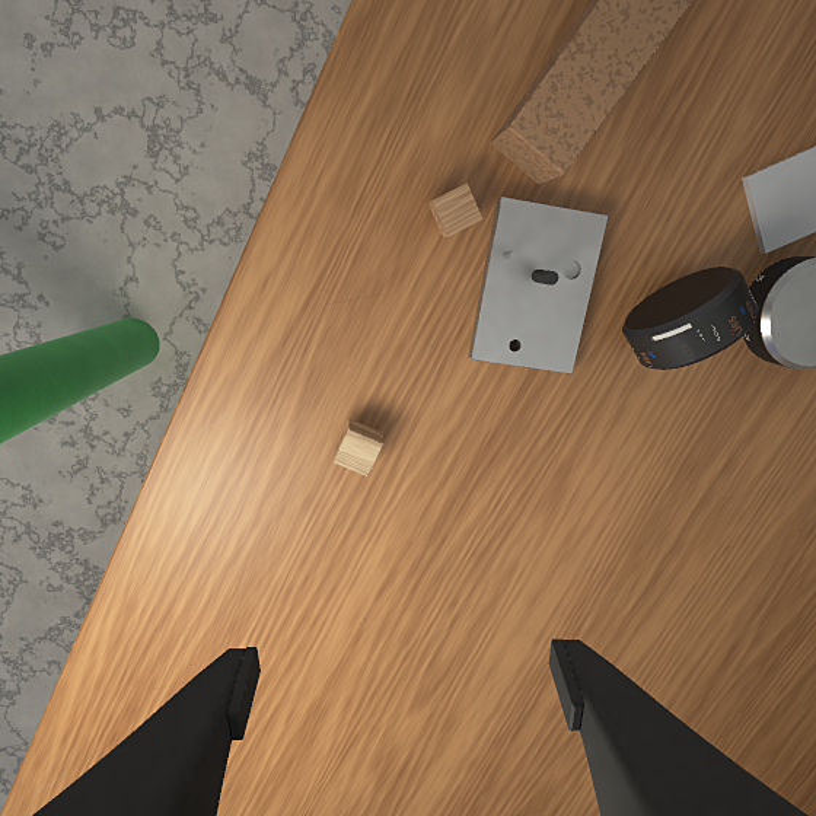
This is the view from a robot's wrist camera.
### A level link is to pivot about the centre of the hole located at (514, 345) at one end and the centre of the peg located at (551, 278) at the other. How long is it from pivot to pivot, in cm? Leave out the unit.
5.4

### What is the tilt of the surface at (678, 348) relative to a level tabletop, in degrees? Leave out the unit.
41

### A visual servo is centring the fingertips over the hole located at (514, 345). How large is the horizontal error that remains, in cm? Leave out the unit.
10.9

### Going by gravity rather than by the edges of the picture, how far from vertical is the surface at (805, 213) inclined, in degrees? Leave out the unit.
90

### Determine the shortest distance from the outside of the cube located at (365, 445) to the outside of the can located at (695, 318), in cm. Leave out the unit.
19.4

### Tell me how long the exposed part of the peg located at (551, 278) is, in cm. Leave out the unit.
3.3

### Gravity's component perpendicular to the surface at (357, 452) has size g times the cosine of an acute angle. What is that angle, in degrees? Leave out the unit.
0

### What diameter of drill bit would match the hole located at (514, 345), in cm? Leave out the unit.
0.9

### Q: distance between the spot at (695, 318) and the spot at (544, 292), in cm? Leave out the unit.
10.7

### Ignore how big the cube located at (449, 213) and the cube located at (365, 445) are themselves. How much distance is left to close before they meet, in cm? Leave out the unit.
15.6

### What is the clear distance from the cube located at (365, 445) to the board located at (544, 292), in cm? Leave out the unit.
9.1

